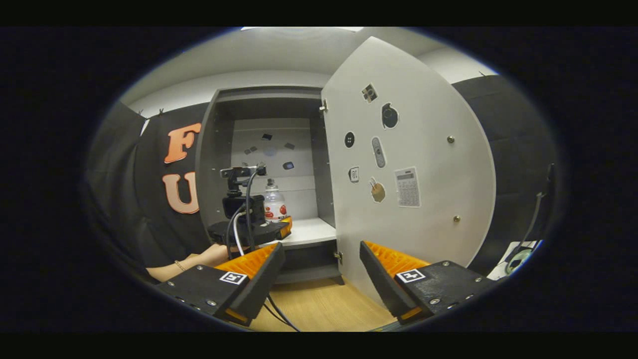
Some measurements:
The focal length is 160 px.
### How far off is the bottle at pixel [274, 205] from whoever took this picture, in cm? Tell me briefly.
48.0 cm from the camera.

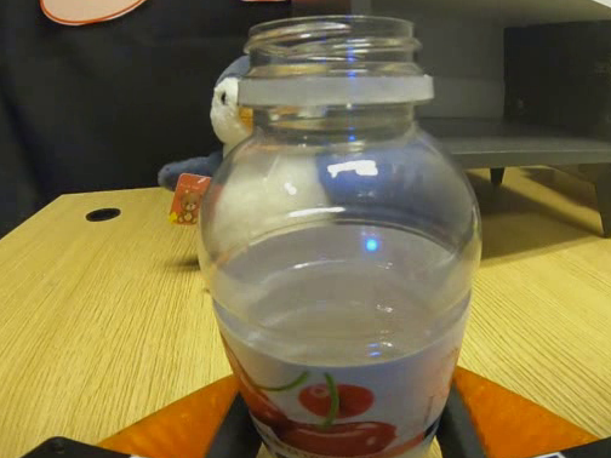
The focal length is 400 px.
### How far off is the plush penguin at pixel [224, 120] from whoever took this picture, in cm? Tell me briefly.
29.6 cm from the camera.

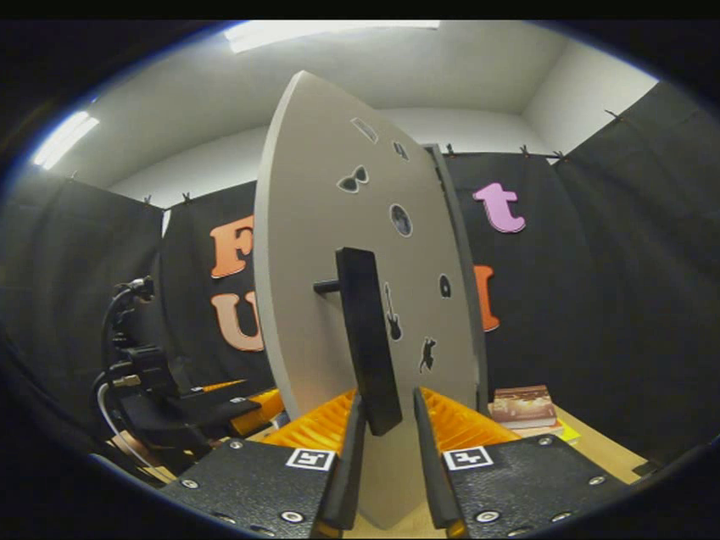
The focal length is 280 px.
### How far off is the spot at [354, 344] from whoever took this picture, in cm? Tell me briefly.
12.2 cm from the camera.

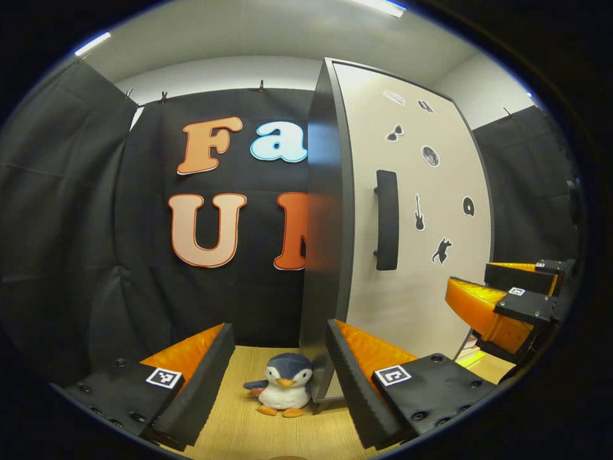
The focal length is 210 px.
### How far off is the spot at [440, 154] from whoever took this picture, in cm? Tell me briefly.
30.2 cm from the camera.

